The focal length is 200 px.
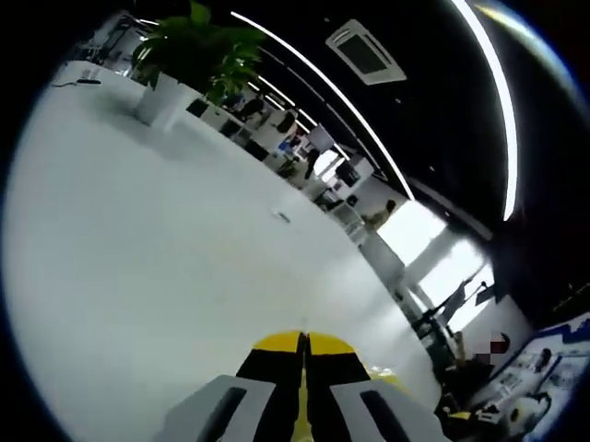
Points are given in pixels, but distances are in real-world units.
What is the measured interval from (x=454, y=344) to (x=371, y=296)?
2.280ft

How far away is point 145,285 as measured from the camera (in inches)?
4.64

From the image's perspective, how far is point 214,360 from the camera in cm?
12.2

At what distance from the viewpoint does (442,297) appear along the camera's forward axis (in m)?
3.767

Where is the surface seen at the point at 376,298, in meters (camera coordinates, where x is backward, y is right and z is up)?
(-0.623, 0.247, -0.202)

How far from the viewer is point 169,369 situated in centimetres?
8.7

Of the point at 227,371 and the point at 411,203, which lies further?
the point at 411,203

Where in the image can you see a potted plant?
(189, 60)

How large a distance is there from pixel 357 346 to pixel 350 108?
167.12 inches

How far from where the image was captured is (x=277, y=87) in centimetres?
495.4

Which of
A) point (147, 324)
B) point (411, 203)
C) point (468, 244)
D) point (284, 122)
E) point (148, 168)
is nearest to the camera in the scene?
point (147, 324)

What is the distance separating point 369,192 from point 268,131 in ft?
15.993

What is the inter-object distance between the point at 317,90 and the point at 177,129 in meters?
4.998

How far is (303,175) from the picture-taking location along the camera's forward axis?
2.724 metres

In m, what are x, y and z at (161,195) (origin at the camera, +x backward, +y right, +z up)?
(-0.206, -0.192, 0.060)

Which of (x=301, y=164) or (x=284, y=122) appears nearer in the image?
(x=284, y=122)

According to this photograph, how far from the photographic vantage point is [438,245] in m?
4.320

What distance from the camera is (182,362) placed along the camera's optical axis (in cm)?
10.0
